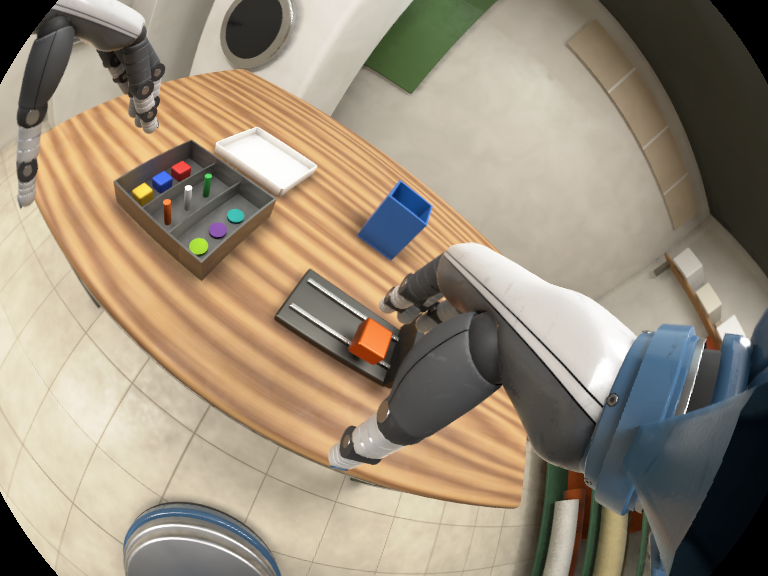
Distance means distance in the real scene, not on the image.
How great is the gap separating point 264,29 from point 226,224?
1628mm

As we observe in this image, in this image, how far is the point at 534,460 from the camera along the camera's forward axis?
173.0 cm

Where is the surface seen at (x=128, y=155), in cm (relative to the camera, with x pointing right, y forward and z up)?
(-55.7, 32.1, 28.9)

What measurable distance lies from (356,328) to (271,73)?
177.8 centimetres

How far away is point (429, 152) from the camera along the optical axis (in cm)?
223.3

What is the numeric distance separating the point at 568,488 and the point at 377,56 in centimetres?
434.3

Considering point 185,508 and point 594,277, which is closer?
point 185,508

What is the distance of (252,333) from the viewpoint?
35.3 cm

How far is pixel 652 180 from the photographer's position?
58.85 inches

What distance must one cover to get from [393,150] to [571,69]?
190.6 cm

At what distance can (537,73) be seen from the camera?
4.604 feet

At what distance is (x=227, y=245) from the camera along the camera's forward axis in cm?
36.2

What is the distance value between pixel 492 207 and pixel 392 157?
1.120m

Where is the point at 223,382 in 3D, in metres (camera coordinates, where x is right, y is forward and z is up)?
(-0.217, 0.293, -0.128)

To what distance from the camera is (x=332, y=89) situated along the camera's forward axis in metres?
1.555

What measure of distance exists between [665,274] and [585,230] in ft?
4.152

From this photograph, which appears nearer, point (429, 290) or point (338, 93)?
point (429, 290)

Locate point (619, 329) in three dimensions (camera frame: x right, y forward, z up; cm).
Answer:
(7.7, 6.0, -1.4)

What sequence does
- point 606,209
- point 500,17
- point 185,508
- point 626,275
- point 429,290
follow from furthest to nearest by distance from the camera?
point 626,275, point 606,209, point 500,17, point 185,508, point 429,290

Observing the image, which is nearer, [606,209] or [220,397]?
[220,397]

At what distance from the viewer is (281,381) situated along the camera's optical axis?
0.343 meters

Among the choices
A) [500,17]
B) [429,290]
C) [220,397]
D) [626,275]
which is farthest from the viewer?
[626,275]

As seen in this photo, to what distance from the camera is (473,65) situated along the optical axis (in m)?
1.551
